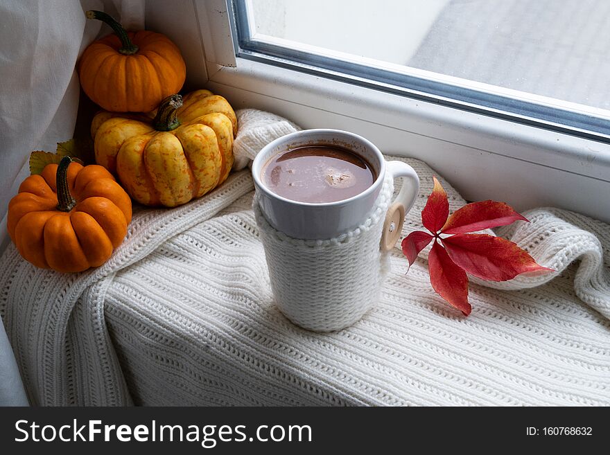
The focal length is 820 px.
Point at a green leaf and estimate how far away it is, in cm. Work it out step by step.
Pixel: (62, 151)
Endpoints: (30, 163), (93, 145)
Size in pixels = sqrt((93 - 30)^2 + (163 - 145)^2) = 66 px
Physical size ≈ 5.4 cm
Distance from the camera = focal length * physical size / size in pixels = 820 * 5.4 / 66 = 67.1 cm
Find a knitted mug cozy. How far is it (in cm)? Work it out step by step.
Pixel: (327, 269)
Endpoints: (274, 297), (380, 239)
Size in pixels = sqrt((380 - 274)^2 + (297 - 239)^2) = 121 px
Physical size ≈ 8.0 cm
Distance from the camera = focal length * physical size / size in pixels = 820 * 8.0 / 121 = 54.2 cm
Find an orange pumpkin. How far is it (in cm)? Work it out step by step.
Pixel: (69, 216)
Endpoints: (8, 233), (130, 201)
Size in pixels = sqrt((130 - 8)^2 + (233 - 201)^2) = 126 px
Physical size ≈ 9.2 cm
Distance from the camera = focal length * physical size / size in pixels = 820 * 9.2 / 126 = 59.9 cm
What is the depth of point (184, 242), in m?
0.645
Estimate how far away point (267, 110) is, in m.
0.715
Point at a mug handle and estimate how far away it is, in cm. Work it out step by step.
Pixel: (399, 202)
Endpoints: (388, 251), (407, 164)
Size in pixels = sqrt((407 - 388)^2 + (251 - 164)^2) = 89 px
Physical size ≈ 6.1 cm
Distance from the camera = focal length * physical size / size in pixels = 820 * 6.1 / 89 = 56.2 cm
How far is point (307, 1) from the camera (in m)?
0.683
